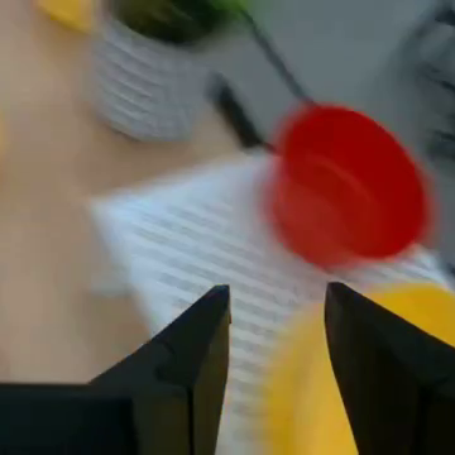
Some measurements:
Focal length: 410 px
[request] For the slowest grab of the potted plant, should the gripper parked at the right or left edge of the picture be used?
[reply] right
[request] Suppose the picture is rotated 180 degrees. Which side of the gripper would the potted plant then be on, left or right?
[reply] right
